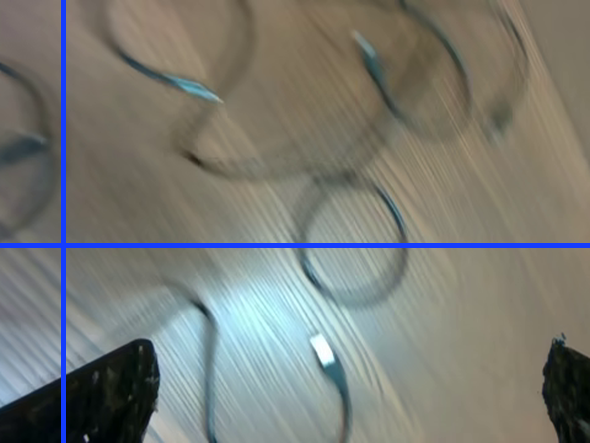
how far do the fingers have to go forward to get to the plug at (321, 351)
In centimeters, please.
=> 19.7 centimetres
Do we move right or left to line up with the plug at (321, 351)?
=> left
